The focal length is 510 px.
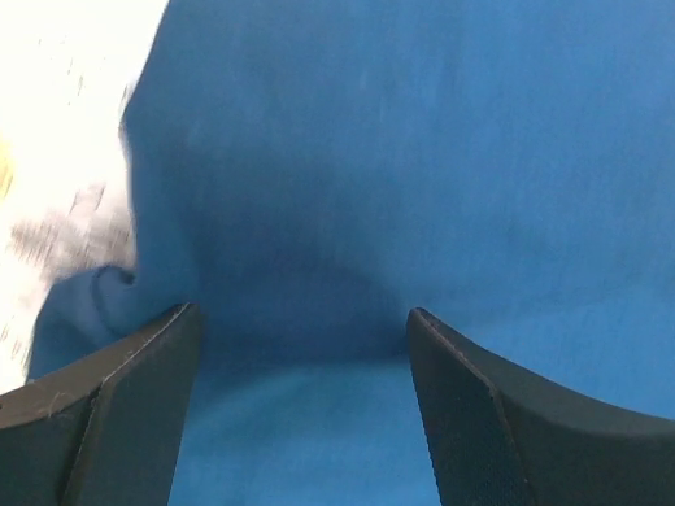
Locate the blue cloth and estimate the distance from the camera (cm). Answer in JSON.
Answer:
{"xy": [444, 135], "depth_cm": 15.0}

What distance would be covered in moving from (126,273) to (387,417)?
0.095 m

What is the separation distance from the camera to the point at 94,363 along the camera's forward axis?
9.4 centimetres

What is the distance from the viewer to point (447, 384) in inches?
4.25

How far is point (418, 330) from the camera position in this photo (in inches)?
5.30

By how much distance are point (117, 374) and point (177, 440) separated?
4.5 cm

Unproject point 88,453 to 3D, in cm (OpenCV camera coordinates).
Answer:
(-3.8, 3.1, 7.4)

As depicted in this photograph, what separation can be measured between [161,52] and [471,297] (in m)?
0.117

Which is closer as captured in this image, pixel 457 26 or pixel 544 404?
pixel 544 404

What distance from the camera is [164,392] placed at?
113 millimetres

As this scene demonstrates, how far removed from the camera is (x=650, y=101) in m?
0.159

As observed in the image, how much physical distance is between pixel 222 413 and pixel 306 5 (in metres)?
0.123

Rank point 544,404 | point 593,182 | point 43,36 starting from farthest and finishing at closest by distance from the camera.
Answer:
point 593,182 → point 43,36 → point 544,404

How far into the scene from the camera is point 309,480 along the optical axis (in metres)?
0.171

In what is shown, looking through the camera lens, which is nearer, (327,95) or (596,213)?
(327,95)

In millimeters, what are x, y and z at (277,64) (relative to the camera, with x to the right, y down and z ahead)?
(-17, -52, 138)

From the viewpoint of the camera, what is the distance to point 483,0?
0.144m

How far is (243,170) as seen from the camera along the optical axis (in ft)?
0.466
